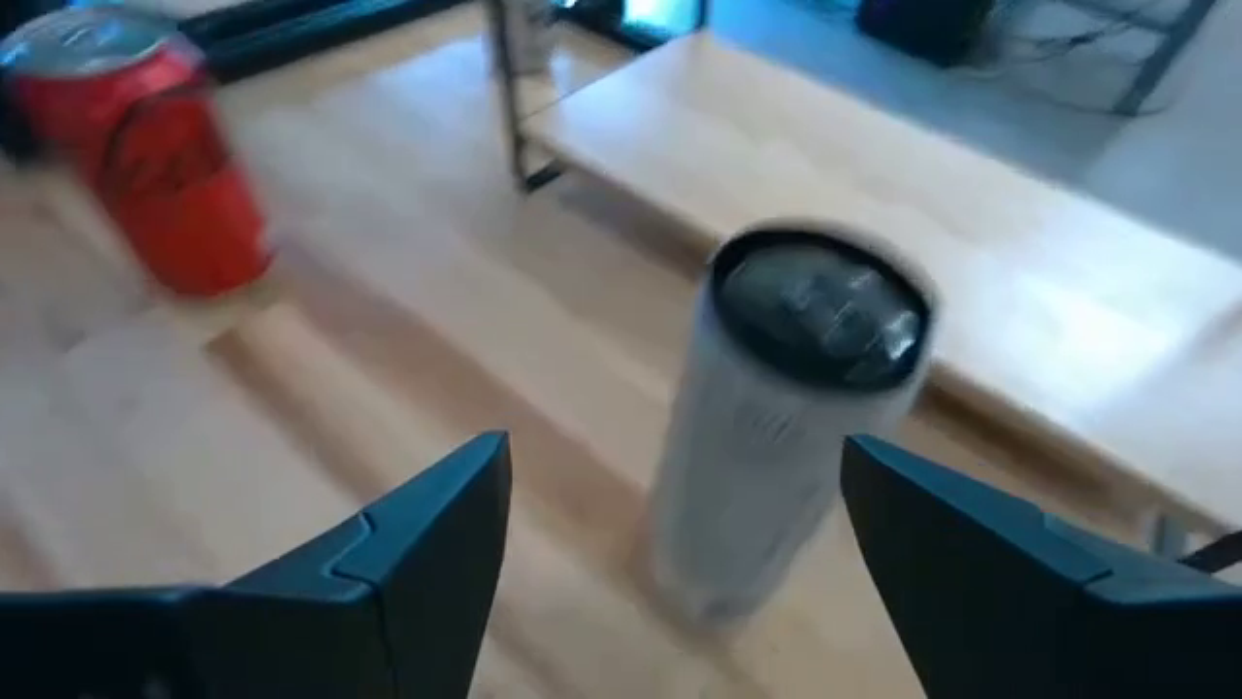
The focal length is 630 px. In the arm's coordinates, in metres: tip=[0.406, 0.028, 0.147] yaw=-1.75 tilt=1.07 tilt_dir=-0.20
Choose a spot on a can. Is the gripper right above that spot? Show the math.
Can: at (788, 437)
Where the gripper would land: (642, 684)
Offset right in the picture ≈ 0.026 m
Offset up in the picture ≈ 0.022 m
Picture right, in the arm's axes = (cos(yaw), sin(yaw)) = (cos(-1.75), sin(-1.75)) = (-0.178, -0.984)
Picture up, in the arm's axes = (-sin(yaw), cos(yaw)) = (0.984, -0.178)
Move = offset right × picture right + offset up × picture up = 0.026 × (-0.178, -0.984) + 0.022 × (0.984, -0.178) = (0.017, -0.029) m
New position = tip + move = (0.406, 0.028) + (0.017, -0.029) = (0.423, -0.001) m
Length of the move = √(0.017² + (-0.029)²) = 0.034 m
Lined up (within 0.02 m)? 0.034 ≥ 0.02, so no
